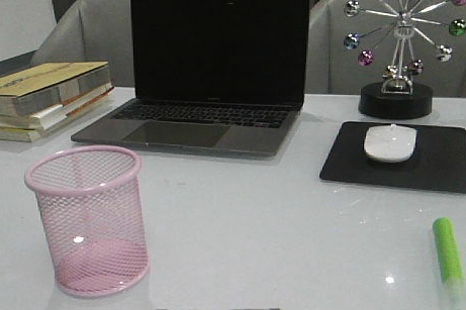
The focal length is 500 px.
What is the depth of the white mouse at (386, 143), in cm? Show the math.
True span ≈ 5.7 cm
Endpoints: (364, 143), (414, 143)
Apparent span = 414 - 364 = 50 px
Distance from the camera = focal length * true span / apparent span = 500 * 5.7 / 50 = 57.0 cm
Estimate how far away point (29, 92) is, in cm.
72.4
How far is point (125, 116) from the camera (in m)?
0.789
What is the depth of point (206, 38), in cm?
80.9
